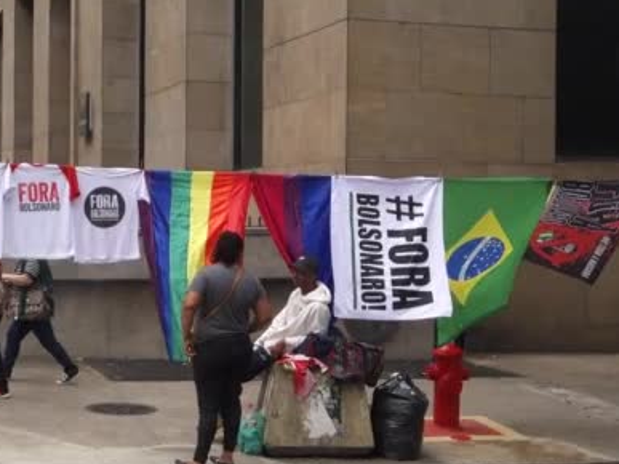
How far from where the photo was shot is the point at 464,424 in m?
10.7

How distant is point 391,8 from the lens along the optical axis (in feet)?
50.4

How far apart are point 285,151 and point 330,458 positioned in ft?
27.2

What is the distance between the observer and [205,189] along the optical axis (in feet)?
33.6

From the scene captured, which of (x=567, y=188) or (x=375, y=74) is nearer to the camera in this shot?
(x=567, y=188)

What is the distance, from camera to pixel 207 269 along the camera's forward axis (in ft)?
26.6

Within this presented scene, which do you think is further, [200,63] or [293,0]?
[200,63]

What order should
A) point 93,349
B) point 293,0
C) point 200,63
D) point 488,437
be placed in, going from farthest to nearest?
point 200,63, point 293,0, point 93,349, point 488,437

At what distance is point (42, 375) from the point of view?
12.7m

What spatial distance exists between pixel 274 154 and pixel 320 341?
333 inches

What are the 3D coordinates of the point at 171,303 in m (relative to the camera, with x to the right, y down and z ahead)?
(-1.14, 0.59, 9.88)

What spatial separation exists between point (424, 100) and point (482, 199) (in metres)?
5.34

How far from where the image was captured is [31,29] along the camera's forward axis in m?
35.9

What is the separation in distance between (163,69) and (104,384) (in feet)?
34.7

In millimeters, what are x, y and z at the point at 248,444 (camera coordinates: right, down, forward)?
(-464, 1618, 9082)

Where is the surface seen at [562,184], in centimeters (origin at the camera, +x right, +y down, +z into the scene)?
(218, -41, 1039)

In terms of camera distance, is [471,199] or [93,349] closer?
[471,199]

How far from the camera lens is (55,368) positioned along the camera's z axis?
518 inches

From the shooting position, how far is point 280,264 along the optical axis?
1430 centimetres

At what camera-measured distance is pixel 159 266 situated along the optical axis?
393 inches

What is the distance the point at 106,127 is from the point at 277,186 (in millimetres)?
14522

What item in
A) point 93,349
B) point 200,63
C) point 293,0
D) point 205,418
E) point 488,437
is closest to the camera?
point 205,418

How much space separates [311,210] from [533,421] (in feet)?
9.67
